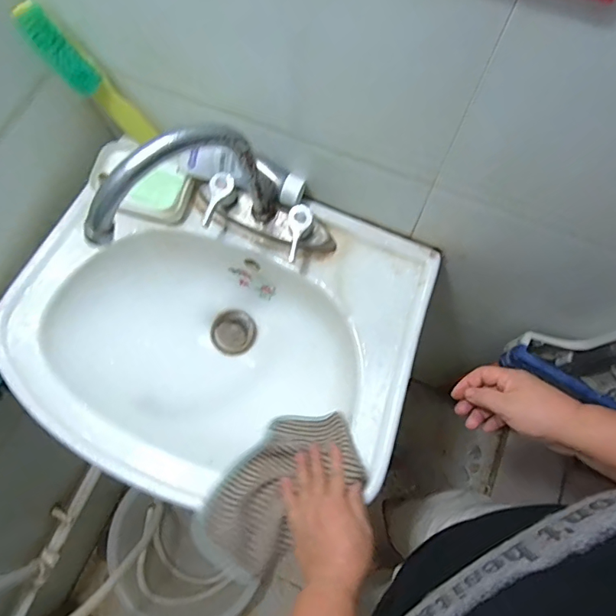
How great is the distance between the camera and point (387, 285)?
555mm

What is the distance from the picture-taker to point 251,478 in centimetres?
50.1

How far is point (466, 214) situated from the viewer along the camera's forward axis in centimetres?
46.8

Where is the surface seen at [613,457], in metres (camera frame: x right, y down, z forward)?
(0.264, 0.129, 0.388)

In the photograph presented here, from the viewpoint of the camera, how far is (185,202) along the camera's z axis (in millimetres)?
552

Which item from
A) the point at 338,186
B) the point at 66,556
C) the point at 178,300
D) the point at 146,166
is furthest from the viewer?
the point at 66,556

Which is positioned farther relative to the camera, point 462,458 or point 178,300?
point 462,458

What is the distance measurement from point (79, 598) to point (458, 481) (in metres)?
0.992

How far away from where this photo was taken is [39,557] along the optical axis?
2.769 ft

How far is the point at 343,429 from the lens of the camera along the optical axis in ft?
1.692

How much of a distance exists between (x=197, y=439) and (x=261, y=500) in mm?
139

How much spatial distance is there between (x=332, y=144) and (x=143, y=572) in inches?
40.95

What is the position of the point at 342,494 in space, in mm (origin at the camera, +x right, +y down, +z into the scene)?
(36, 193, 464)

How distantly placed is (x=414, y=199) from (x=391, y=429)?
258 millimetres

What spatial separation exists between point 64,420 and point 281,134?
40.3 centimetres

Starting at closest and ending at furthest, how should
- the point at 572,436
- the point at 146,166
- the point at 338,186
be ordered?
the point at 146,166 → the point at 572,436 → the point at 338,186

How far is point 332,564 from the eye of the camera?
41.5 centimetres

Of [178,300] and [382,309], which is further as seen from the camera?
[178,300]

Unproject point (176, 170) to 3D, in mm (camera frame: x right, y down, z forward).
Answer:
(-161, -169, 549)

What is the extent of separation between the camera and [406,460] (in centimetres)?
116.6

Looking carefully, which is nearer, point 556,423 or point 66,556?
point 556,423

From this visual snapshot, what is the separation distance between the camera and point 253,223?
0.548 meters

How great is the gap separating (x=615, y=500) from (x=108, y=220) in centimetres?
39.6
